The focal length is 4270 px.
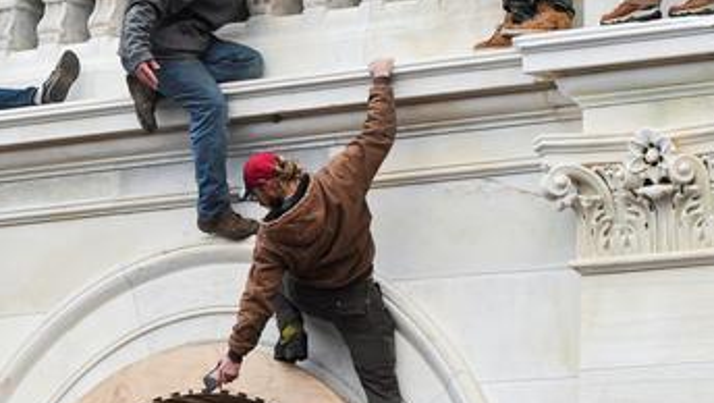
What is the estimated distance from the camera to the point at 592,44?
19500 mm

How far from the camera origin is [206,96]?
20771 millimetres

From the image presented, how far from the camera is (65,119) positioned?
21.4 meters

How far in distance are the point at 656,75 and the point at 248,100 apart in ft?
7.67

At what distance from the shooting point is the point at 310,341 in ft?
68.0

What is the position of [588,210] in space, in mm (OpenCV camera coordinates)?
(1064, 43, 19686)

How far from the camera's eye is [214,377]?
20.5 metres

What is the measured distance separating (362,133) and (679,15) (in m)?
1.70

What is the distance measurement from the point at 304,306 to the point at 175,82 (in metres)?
1.32

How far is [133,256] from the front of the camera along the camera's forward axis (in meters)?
21.4

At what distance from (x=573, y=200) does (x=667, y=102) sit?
2.04ft

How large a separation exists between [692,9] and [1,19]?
447 centimetres

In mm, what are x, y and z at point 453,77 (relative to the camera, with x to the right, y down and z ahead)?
(456, -583, 20189)

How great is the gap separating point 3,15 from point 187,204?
68.7 inches

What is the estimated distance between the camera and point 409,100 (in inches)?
801

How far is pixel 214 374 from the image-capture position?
2049 cm

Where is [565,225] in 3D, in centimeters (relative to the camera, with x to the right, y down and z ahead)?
(98, 11, 2001)

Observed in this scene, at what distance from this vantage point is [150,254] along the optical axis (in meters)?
21.4
